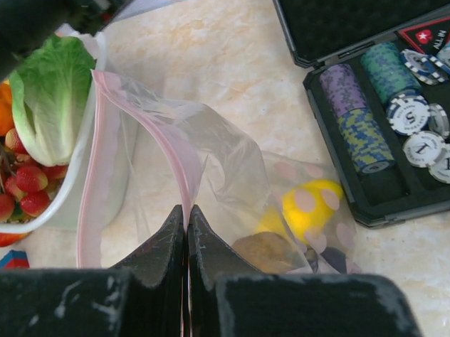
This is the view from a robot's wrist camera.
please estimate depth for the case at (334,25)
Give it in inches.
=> That's 15.7 in.
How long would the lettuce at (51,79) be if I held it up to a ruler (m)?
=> I'd guess 0.169 m.
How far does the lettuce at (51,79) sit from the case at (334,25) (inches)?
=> About 14.8 in.
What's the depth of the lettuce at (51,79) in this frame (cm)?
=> Maybe 40.4 cm.
